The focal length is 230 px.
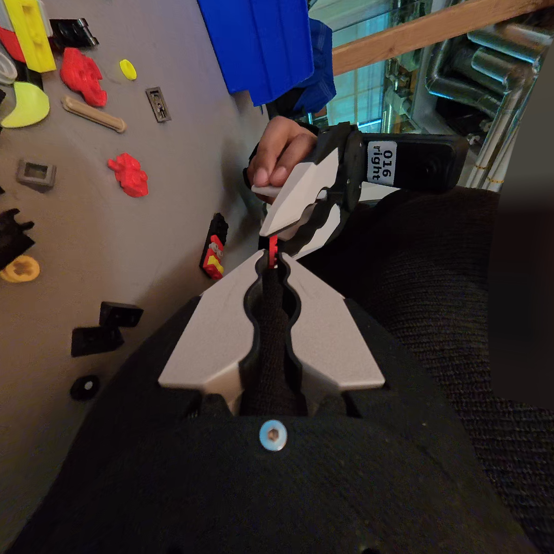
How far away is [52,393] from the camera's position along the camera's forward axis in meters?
0.072

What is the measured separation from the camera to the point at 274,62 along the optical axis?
0.255 m

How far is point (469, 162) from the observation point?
8.851ft

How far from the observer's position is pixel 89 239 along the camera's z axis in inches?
3.54

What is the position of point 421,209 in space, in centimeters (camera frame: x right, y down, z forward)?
(17.2, -8.1, 27.7)

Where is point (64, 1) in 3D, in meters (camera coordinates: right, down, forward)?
(-0.086, -0.112, 0.094)

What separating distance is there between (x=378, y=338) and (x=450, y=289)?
155 mm

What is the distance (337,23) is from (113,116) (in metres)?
6.807

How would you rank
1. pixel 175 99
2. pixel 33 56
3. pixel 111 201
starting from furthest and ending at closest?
pixel 175 99 → pixel 111 201 → pixel 33 56

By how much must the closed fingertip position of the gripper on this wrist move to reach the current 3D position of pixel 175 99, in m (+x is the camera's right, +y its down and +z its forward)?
(-0.072, -0.110, 0.011)

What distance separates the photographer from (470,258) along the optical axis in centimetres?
20.3

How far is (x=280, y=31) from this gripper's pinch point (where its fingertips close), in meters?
0.248

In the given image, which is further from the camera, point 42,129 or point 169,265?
point 169,265

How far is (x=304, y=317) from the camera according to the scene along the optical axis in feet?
0.284

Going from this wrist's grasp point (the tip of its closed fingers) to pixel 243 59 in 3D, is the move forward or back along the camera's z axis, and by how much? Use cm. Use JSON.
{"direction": "forward", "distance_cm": 10.4}

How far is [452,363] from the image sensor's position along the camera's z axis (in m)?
0.163

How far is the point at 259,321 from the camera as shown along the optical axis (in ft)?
0.773

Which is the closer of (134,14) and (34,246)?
(34,246)

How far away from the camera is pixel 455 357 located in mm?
164

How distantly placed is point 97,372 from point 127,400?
0.126ft

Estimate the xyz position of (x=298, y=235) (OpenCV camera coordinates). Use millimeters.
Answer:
(17, -33, 182)

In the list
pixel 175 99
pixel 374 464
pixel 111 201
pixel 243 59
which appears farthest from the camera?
pixel 243 59

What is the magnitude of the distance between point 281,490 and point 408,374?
46 mm

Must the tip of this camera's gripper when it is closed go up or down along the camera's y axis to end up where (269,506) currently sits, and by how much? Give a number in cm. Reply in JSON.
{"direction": "down", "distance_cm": 5.5}

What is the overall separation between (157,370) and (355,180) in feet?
0.758

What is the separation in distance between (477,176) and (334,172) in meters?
3.209

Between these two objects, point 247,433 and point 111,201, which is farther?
point 111,201
